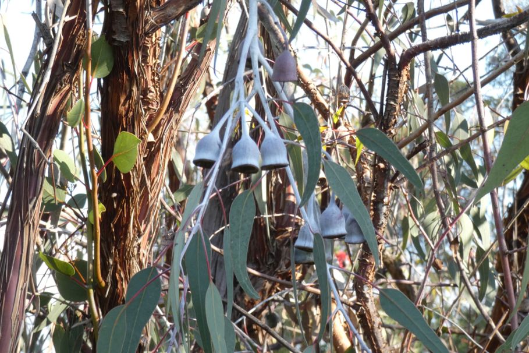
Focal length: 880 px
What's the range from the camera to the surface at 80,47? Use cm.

77.4cm.

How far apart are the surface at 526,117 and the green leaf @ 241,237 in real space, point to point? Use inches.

8.8in.

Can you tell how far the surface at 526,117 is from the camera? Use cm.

63.2cm.

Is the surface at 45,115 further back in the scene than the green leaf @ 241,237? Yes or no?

Yes.

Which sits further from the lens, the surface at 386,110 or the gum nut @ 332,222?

The surface at 386,110.

